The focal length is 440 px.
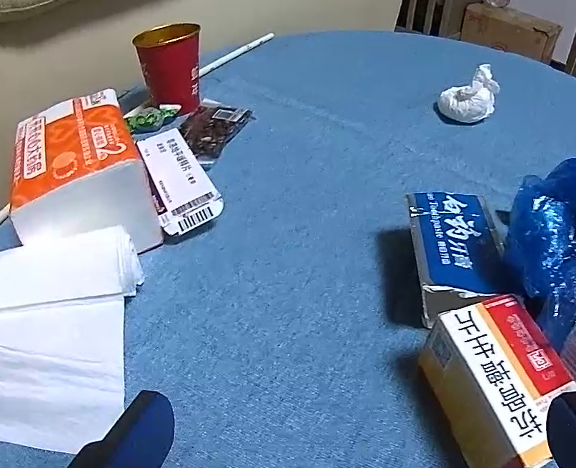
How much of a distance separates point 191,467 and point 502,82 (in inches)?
22.54

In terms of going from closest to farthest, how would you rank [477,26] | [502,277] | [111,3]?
1. [502,277]
2. [111,3]
3. [477,26]

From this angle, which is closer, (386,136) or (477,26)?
(386,136)

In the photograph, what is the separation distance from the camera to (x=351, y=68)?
1.723ft

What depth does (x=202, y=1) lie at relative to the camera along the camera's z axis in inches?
20.80

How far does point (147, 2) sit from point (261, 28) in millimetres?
207

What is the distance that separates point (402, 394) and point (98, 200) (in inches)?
8.03

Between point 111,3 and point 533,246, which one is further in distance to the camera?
point 111,3

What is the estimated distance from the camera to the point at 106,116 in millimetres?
283

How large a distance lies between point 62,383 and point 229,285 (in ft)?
0.384

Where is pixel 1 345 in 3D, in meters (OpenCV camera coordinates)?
(-0.160, 0.056, 0.198)

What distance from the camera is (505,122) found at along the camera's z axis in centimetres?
43.2

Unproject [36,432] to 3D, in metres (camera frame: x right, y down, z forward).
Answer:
(-0.140, 0.101, 0.191)

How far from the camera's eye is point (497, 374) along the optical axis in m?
0.165

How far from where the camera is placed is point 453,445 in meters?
0.186

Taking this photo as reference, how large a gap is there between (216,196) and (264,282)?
72 mm

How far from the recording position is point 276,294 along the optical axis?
262mm

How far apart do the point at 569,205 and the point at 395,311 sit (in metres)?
0.117

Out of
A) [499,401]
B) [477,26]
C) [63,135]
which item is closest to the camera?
[499,401]

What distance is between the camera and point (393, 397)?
0.685 feet

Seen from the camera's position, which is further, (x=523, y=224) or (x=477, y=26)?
(x=477, y=26)

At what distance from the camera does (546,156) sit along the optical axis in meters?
0.384

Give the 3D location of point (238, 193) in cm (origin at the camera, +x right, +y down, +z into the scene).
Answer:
(-3.8, -3.1, 33.6)
